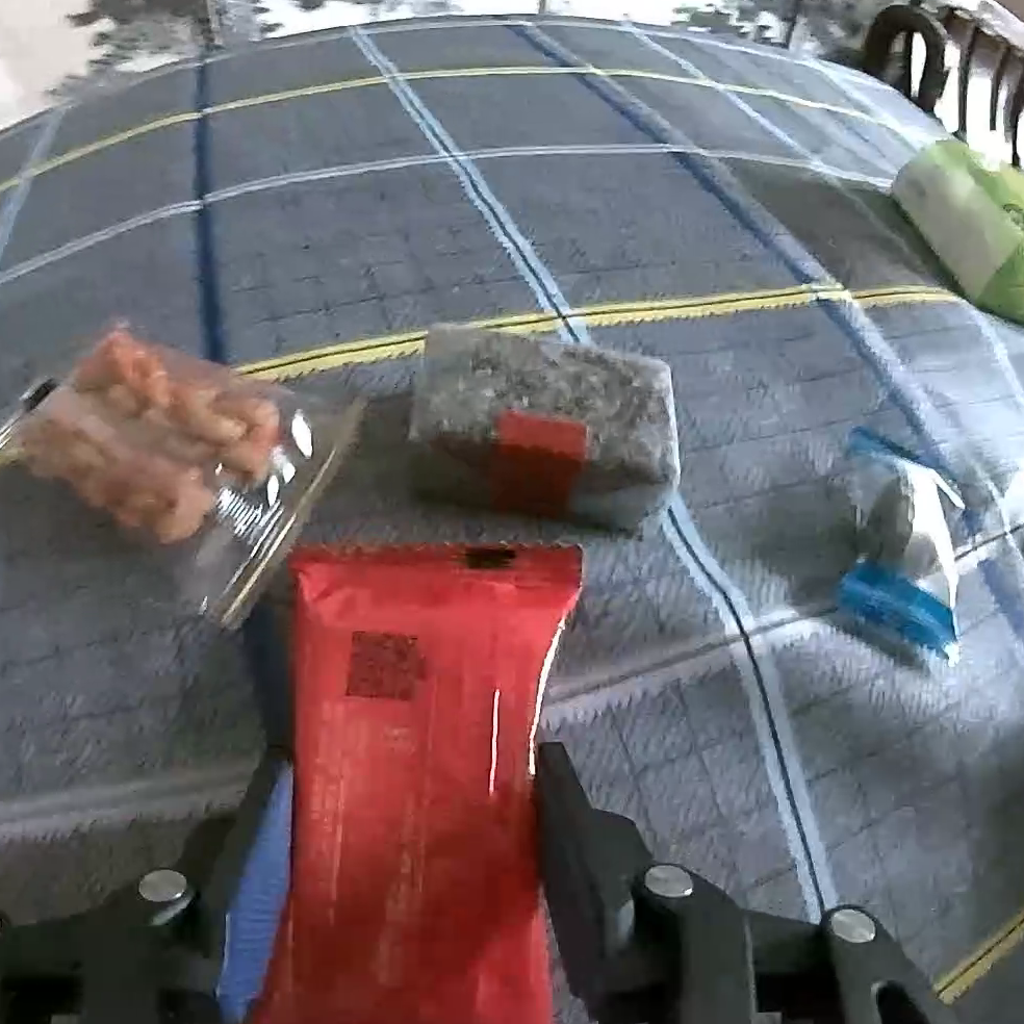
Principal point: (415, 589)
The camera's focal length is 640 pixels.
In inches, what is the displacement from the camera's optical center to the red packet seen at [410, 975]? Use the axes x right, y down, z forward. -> (0.0, 2.5, 3.7)
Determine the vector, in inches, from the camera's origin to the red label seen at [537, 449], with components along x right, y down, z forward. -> (1.0, -1.2, 5.0)
